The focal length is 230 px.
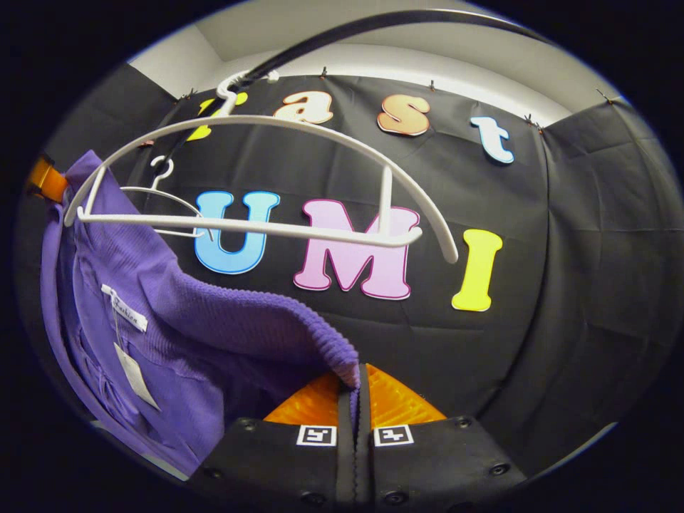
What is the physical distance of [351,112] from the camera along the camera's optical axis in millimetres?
694

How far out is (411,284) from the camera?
67.6 centimetres

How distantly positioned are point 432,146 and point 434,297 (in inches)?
23.56

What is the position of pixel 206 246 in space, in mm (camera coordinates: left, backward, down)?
(477, -700, -44)

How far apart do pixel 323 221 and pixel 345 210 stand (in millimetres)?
77

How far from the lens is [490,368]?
667mm

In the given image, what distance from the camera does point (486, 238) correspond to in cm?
67.1

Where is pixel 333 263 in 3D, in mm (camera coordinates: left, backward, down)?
(25, -686, 23)

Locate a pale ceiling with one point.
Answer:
(466, 43)

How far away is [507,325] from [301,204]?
0.898 meters

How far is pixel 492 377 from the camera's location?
0.667 meters

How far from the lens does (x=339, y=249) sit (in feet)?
2.246

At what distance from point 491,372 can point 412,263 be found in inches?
25.11

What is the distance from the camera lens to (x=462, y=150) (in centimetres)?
68.0

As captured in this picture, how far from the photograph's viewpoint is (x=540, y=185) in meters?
0.671
